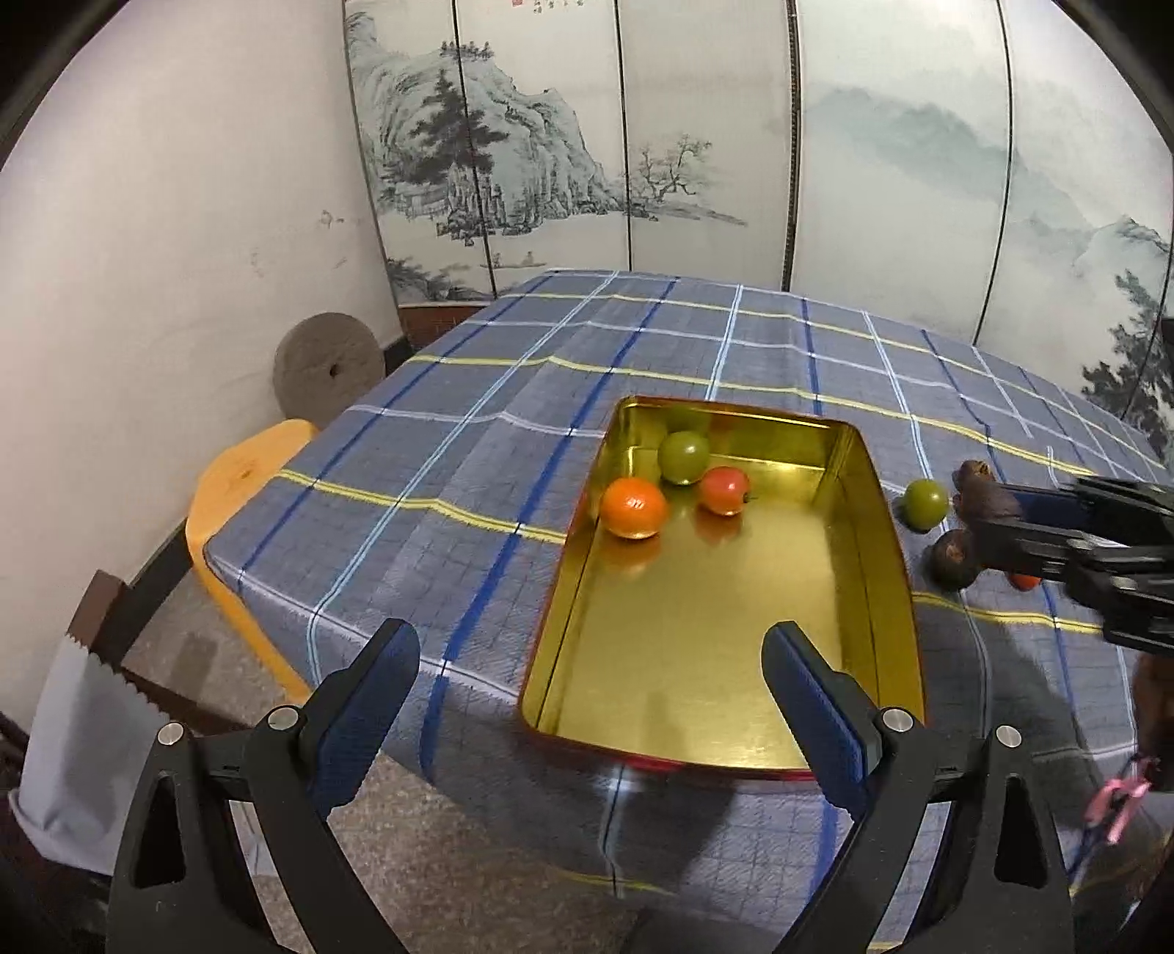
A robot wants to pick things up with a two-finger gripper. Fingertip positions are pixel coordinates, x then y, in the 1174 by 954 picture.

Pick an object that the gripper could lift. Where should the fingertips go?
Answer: [[883, 511], [955, 517]]

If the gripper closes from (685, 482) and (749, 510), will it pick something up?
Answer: No

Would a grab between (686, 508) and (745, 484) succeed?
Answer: Yes

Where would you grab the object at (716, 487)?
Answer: [[721, 529], [754, 492]]

